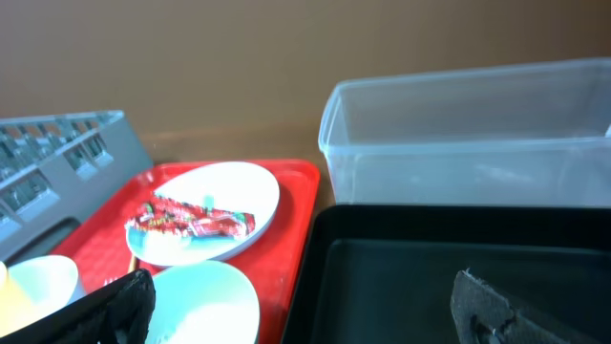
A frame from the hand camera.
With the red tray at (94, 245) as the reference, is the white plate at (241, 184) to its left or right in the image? right
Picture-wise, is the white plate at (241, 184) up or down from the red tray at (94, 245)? up
